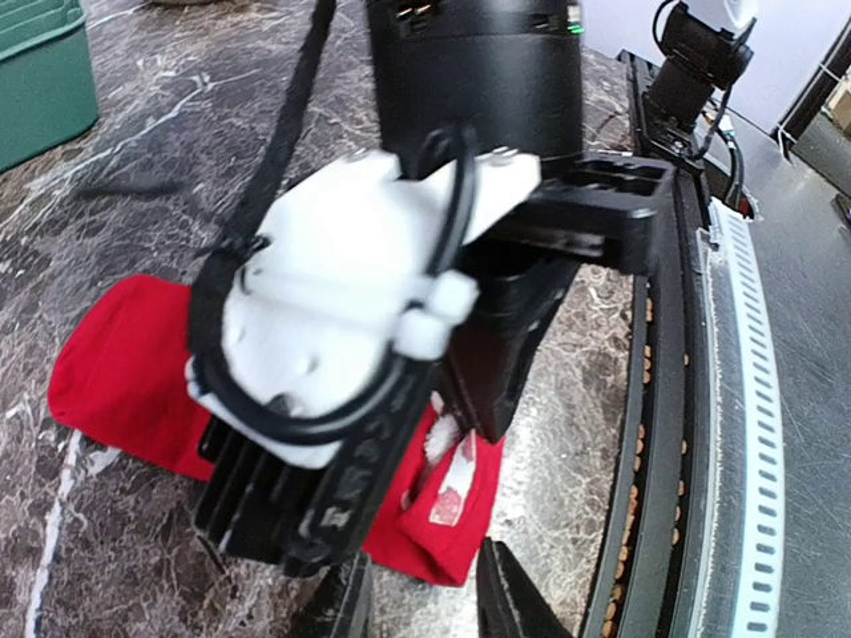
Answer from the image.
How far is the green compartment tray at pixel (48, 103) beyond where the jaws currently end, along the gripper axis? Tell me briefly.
The green compartment tray at pixel (48, 103): 18.1 centimetres.
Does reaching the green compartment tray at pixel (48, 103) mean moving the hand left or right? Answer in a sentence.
For the green compartment tray at pixel (48, 103), it's left.
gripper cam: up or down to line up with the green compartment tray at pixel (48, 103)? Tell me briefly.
In the picture, up.
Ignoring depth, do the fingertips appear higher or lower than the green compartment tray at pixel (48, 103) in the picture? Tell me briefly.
In the picture, the fingertips appear lower than the green compartment tray at pixel (48, 103).
